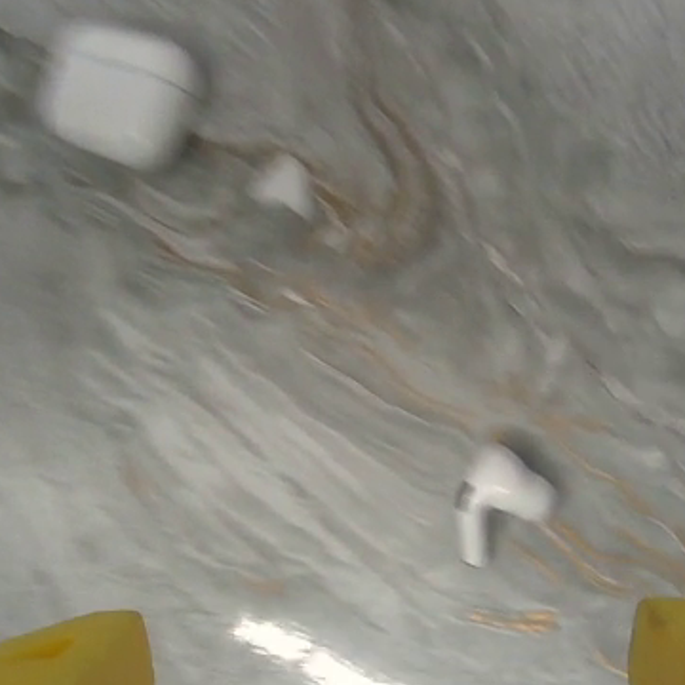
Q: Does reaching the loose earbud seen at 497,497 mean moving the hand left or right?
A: right
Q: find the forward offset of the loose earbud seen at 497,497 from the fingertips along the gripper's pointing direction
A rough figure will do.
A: 3 in
